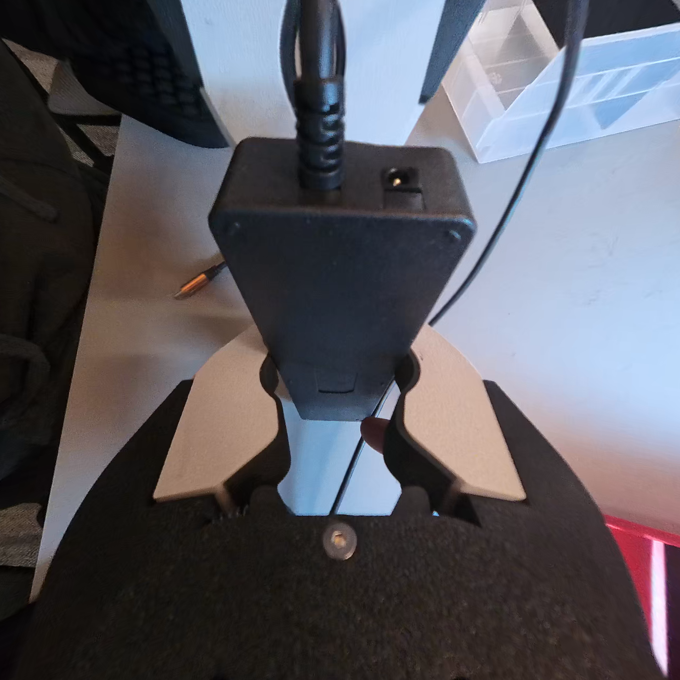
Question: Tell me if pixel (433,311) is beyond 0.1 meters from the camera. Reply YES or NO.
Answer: YES.

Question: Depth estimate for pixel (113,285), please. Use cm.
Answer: Approximately 22.8 centimeters.

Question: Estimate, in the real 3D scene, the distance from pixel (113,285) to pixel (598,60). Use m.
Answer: Approximately 0.380 meters.

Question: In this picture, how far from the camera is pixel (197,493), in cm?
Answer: Approximately 6.1 centimeters.

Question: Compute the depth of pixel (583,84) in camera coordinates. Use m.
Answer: Approximately 0.206 meters.

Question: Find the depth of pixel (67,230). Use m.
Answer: Approximately 0.220 meters.

